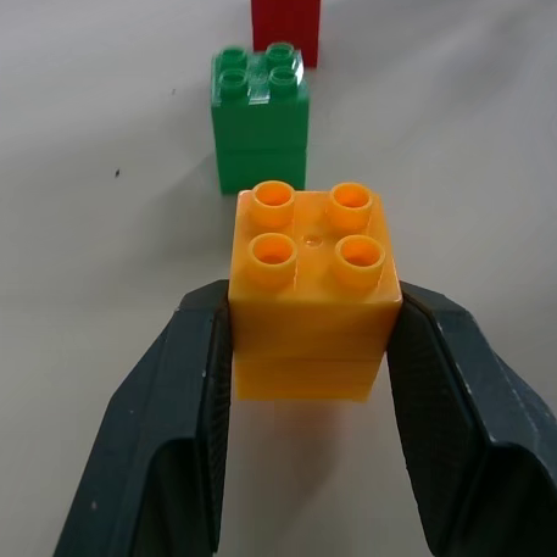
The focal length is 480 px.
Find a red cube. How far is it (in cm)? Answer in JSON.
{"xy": [288, 15], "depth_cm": 21.0}
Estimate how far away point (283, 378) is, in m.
0.108
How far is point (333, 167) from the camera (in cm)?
18.2
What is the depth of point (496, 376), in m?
0.065
